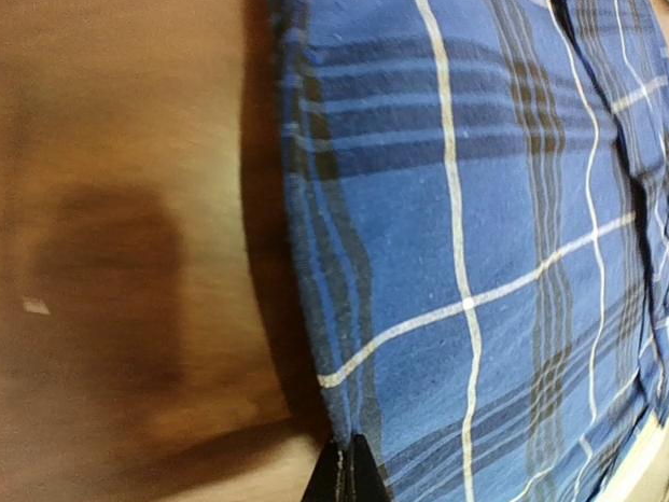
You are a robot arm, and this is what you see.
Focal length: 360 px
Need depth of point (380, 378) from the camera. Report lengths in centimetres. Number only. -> 10.6
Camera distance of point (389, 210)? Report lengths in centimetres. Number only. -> 10.6
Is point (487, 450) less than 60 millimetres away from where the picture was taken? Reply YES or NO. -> NO.
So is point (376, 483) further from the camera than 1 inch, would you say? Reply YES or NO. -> YES.
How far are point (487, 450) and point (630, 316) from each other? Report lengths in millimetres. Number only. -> 149
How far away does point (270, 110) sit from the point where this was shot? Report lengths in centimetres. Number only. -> 9.4
